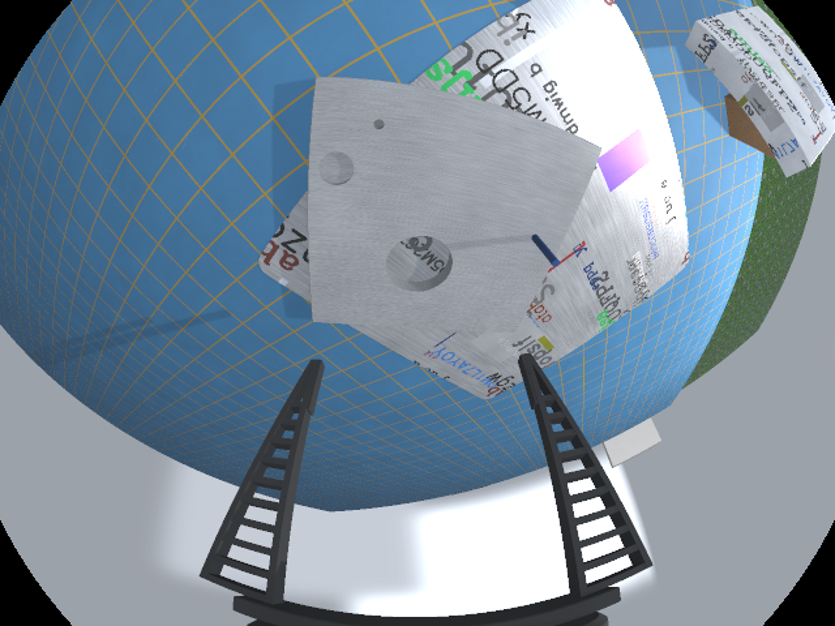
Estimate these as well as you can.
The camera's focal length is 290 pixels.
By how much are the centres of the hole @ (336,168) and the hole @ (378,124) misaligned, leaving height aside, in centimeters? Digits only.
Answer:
3
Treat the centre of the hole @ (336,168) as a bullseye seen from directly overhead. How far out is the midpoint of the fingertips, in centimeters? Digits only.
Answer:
8
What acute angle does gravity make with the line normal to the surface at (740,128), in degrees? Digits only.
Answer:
90
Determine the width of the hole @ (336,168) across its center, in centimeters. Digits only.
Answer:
2
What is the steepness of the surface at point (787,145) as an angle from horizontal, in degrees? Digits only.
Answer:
90
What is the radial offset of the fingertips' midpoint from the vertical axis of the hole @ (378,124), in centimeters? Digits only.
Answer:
9
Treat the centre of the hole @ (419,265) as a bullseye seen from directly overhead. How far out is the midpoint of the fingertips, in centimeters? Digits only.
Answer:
1
